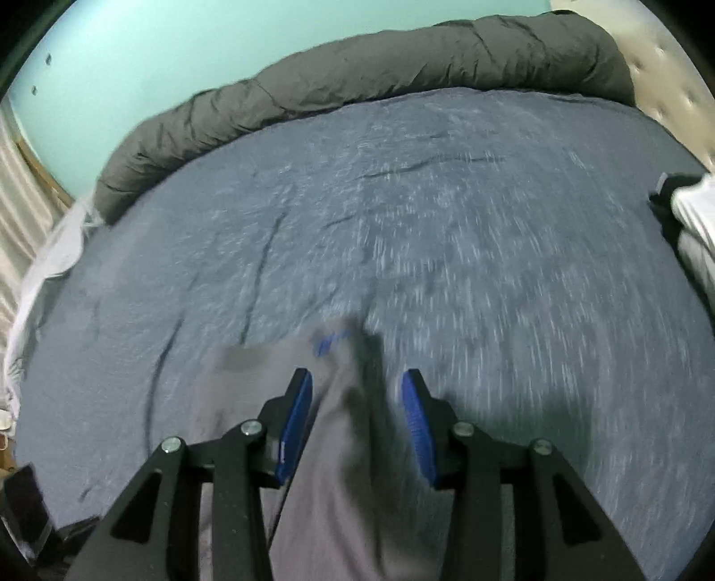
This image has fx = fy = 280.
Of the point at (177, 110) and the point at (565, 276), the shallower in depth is the point at (565, 276).
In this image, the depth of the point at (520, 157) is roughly 11 inches.
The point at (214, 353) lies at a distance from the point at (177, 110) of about 35 inches.
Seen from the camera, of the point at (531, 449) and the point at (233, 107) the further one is the point at (233, 107).
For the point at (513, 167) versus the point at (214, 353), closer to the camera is the point at (214, 353).
